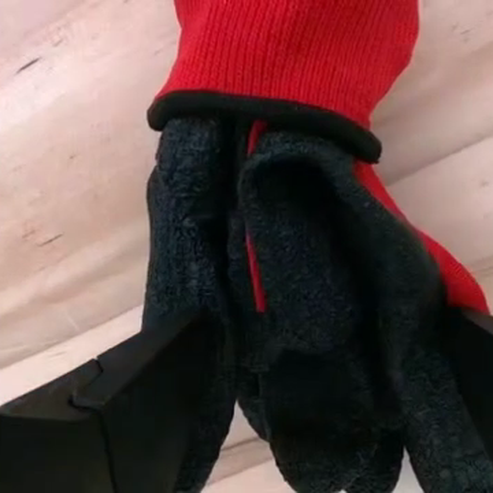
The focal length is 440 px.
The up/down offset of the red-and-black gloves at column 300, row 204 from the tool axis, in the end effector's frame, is 32 mm up.
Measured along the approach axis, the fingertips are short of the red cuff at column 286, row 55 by 7 mm.
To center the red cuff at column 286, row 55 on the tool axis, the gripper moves 11 mm to the left and 62 mm up.
